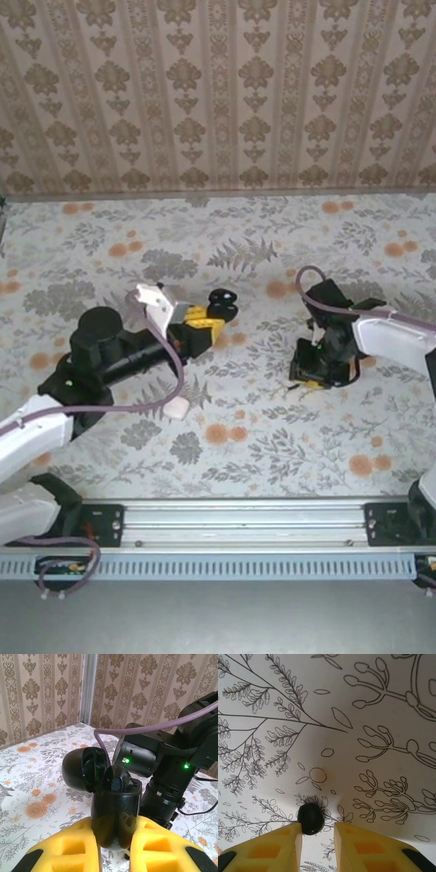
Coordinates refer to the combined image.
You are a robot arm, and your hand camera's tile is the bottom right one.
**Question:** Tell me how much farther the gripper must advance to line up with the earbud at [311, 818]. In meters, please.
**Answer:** 0.005 m

